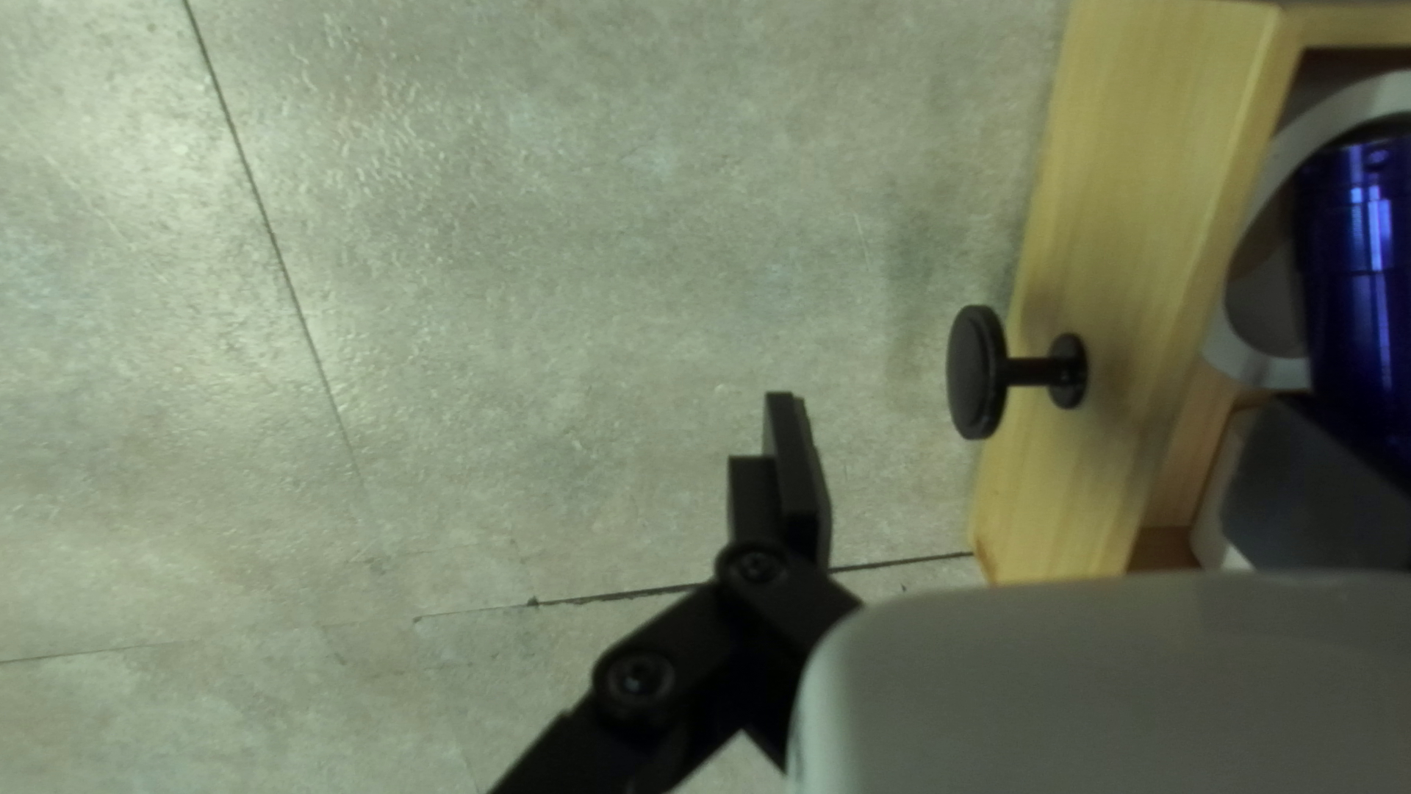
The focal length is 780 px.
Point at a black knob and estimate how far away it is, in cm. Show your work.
Position in the image: (982, 370)
Edge pixels: (947, 372), (1086, 372)
Size in the image = 1086 - 947 = 139 px
Real size: about 3.0 cm
Depth = focal length * real size / size in the image = 780 * 3.0 / 139 = 16.8 cm
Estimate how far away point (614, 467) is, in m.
0.233
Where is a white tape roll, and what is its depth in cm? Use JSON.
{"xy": [1374, 100], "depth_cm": 14.0}
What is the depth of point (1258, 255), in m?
0.161
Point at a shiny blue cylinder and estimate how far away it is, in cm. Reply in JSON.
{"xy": [1354, 177], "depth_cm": 14.1}
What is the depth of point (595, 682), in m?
0.096
